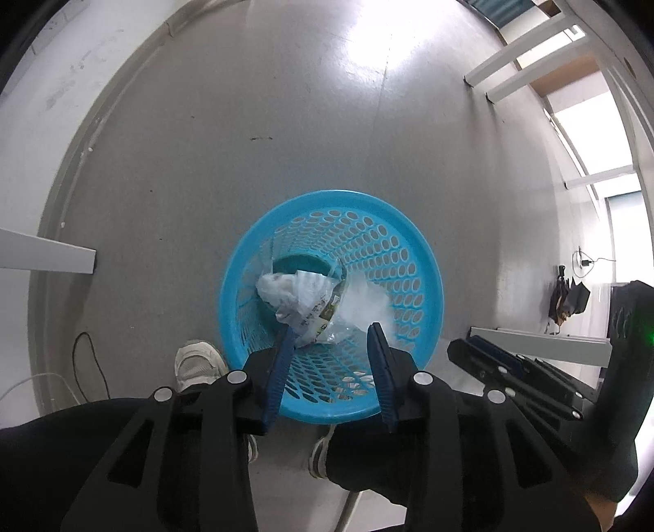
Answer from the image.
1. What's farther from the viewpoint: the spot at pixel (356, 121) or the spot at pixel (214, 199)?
the spot at pixel (356, 121)
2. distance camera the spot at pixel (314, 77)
0.519 metres
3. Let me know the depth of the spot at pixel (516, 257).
0.736 metres
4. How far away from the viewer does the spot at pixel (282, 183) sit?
0.485 metres
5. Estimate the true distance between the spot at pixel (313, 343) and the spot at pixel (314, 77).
0.644 metres
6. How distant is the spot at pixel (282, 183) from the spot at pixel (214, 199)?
0.140 metres
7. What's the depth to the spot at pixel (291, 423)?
0.461 metres
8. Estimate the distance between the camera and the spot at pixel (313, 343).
0.431 metres
